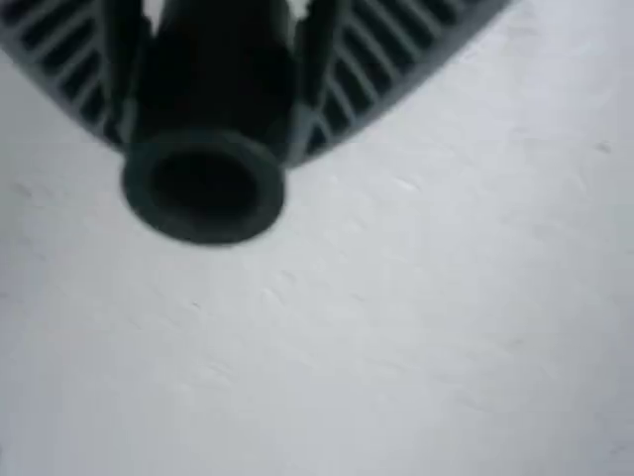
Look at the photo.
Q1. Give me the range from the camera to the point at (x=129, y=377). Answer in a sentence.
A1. Along the camera's viewing axis, the point at (x=129, y=377) is 26.7 centimetres out.

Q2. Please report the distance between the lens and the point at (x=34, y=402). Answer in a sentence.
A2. As far as I can tell, the point at (x=34, y=402) is 27.1 centimetres from the camera.

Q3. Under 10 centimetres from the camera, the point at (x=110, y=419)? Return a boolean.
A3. False

